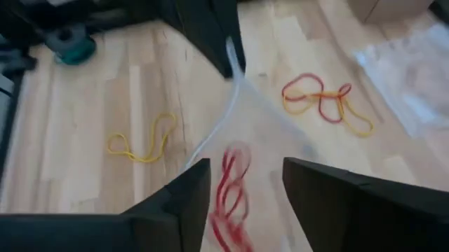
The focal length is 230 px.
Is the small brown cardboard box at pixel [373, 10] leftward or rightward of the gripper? right
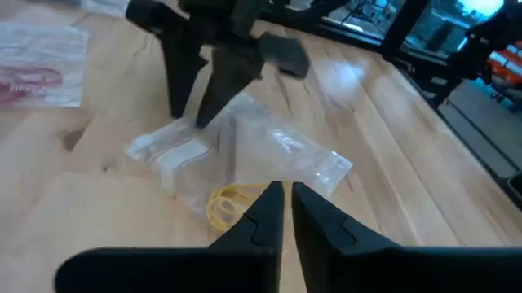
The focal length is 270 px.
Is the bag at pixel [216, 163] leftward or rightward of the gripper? left
